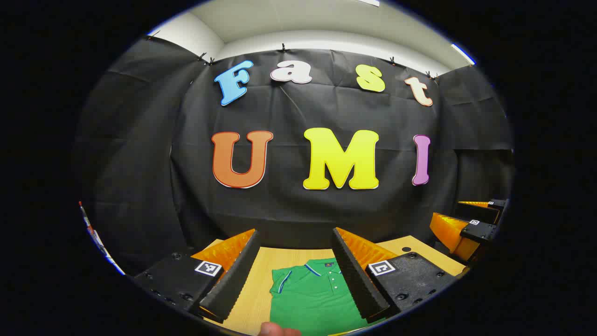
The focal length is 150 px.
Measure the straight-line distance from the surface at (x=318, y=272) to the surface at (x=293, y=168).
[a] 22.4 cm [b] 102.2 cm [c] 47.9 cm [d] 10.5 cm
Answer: c
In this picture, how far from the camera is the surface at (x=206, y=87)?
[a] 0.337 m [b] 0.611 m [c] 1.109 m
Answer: b
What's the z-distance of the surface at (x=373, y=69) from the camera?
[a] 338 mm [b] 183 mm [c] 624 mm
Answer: c
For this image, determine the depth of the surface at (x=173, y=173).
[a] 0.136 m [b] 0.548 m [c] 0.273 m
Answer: b
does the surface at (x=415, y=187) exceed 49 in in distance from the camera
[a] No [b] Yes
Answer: a
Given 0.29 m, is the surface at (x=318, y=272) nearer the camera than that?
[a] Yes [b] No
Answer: b
